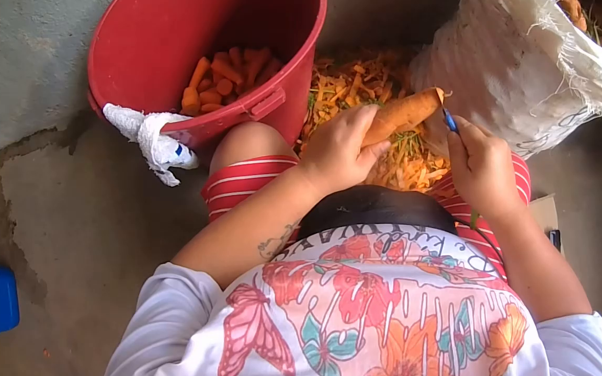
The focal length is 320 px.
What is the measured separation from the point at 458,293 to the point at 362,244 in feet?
0.41

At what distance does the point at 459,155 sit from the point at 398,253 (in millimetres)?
134

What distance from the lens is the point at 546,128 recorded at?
1.739 feet

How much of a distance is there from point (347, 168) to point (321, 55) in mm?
714

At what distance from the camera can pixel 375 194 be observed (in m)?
0.41

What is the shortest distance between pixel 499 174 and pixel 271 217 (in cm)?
27.0

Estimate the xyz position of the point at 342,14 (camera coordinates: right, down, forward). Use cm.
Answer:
(10.6, -51.7, 85.5)

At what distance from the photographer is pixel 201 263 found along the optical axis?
0.37m

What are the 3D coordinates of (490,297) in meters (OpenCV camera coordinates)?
(0.158, 0.095, 0.228)

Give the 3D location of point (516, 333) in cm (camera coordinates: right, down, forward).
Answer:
(17.5, 12.4, 20.4)

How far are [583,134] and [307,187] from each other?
4.090ft

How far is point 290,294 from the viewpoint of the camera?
257 mm

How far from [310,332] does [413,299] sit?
0.290 feet

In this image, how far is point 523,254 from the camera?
0.996ft

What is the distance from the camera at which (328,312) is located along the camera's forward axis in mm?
243

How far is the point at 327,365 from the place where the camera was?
0.701 feet

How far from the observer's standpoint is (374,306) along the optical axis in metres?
0.24

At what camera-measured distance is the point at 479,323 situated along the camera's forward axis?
0.21 metres
